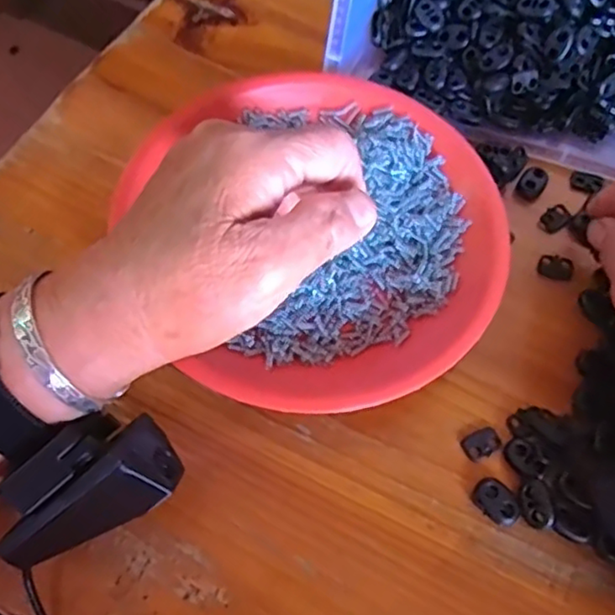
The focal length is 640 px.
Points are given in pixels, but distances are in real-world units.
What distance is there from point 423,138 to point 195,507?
226 millimetres

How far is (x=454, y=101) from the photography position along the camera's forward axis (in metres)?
0.377

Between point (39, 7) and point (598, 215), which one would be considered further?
point (39, 7)

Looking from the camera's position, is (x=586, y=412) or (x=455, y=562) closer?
(x=455, y=562)

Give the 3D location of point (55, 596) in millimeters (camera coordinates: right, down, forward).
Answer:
(-109, 125, 276)

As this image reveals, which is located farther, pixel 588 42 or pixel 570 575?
pixel 588 42

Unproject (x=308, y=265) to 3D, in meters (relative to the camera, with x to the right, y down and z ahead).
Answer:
(0.000, -0.014, 0.215)

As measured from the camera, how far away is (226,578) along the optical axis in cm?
27.5

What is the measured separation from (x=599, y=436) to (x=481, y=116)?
19.1 centimetres

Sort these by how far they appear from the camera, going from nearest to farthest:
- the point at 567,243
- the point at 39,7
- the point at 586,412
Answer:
the point at 586,412 < the point at 567,243 < the point at 39,7

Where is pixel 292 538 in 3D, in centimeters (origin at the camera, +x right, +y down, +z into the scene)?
(-0.7, 10.3, 28.4)

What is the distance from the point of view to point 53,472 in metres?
0.223

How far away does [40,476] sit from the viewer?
223mm

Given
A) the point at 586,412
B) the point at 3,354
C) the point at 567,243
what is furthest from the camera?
the point at 567,243

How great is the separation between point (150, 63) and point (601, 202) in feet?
0.905

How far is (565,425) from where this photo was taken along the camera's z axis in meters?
0.305

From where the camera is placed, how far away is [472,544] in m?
0.284

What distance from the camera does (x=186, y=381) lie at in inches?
11.85

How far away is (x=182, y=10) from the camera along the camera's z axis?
420mm

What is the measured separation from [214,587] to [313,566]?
43mm

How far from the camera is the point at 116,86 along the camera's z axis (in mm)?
389

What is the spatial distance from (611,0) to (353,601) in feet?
1.197

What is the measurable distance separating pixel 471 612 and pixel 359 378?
0.363 feet
